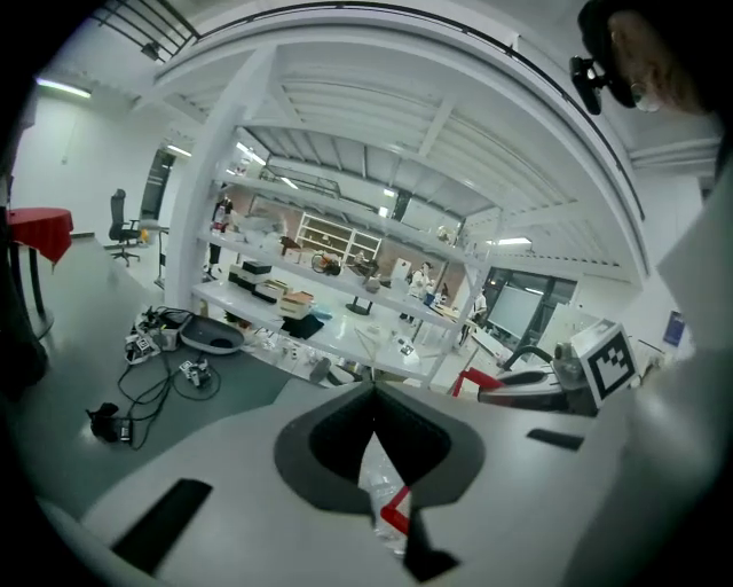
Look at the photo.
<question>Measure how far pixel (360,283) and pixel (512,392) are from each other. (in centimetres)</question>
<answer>91.8 centimetres</answer>
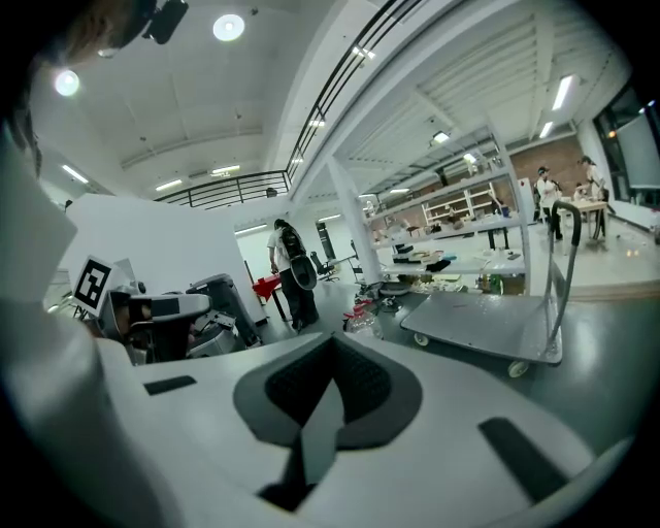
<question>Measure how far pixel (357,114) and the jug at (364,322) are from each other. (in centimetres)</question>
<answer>235.2 centimetres</answer>
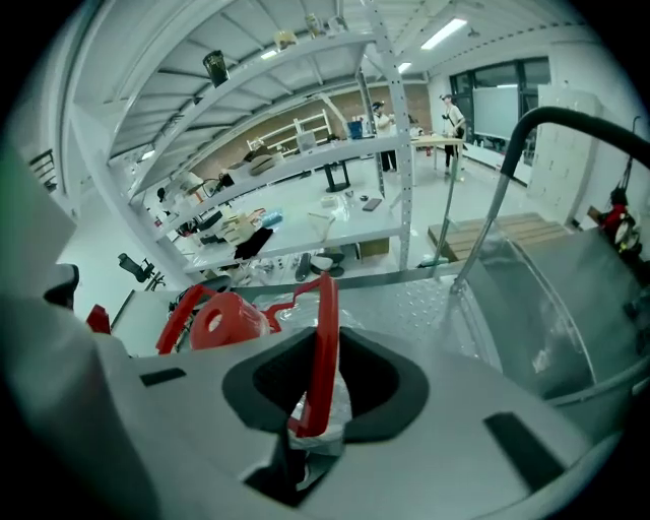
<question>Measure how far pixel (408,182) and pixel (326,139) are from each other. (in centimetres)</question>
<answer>534.1 centimetres</answer>
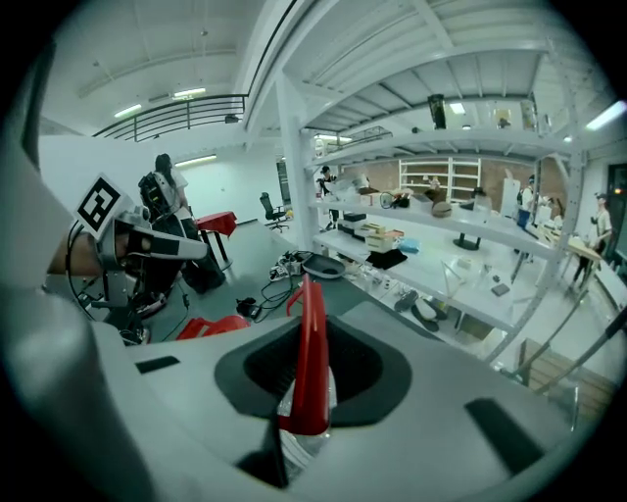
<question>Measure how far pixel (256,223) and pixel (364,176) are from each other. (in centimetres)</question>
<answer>409.8 centimetres</answer>
